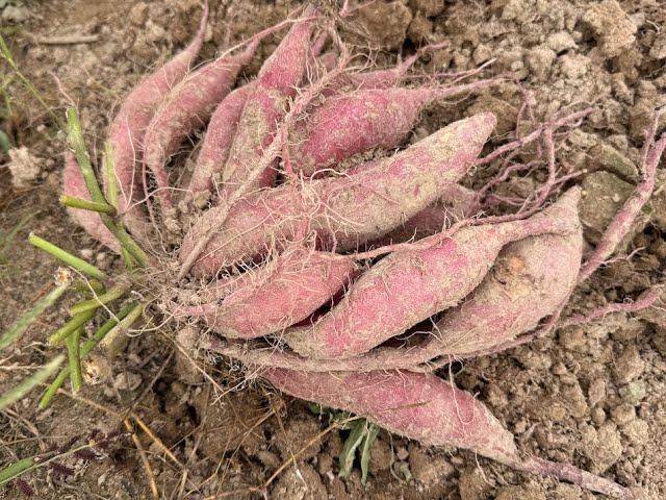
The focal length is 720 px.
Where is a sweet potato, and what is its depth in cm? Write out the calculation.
Position in the image: (342, 201)
Endpoints: (183, 257), (492, 126)
Size in pixels = √((492 - 183)² + (257 - 126)²) = 336 px
Real size ≈ 19.9 cm
Distance = focal length · real size / size in pixels = 720 · 19.9 / 336 = 42.6 cm
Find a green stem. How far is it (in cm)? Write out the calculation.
Position in the image: (96, 186)
Endpoints: (67, 111), (142, 266)
Size in pixels = √((142 - 67)² + (266 - 111)²) = 172 px
Real size ≈ 10.0 cm
Distance = focal length · real size / size in pixels = 720 · 10.0 / 172 = 41.9 cm
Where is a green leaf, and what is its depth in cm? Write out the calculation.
Position in the image: (367, 450)
Endpoints: (361, 483), (373, 424)
Size in pixels = √((373 - 361)² + (483 - 424)²) = 60 px
Real size ≈ 3.8 cm
Distance = focal length · real size / size in pixels = 720 · 3.8 / 60 = 45.6 cm
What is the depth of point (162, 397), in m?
0.483
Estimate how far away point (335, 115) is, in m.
0.445
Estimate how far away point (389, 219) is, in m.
0.433
